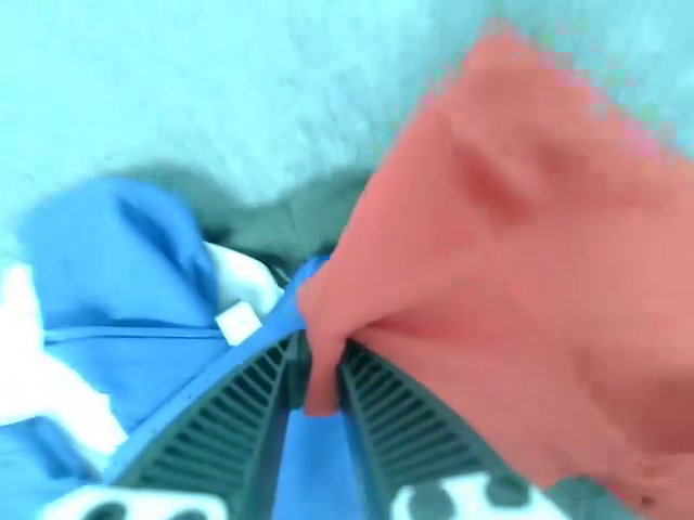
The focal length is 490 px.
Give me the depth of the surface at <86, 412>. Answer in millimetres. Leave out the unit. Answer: 229
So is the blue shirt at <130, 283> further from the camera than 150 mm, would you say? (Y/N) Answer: Y
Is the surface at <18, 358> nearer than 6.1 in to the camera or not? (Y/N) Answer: N
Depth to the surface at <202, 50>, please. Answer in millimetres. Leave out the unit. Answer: 257
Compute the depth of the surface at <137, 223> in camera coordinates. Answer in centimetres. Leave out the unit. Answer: 22.7
